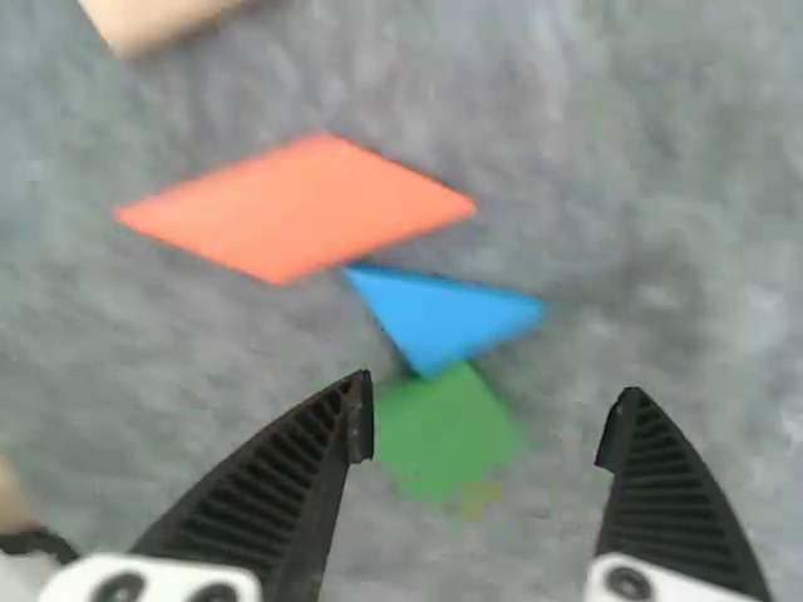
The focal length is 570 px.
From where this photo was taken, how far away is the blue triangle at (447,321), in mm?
144
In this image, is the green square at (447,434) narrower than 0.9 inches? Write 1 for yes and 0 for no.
0
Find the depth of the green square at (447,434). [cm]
15.5
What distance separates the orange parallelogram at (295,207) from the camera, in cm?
12.8
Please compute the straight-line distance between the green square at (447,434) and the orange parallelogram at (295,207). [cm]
7.3
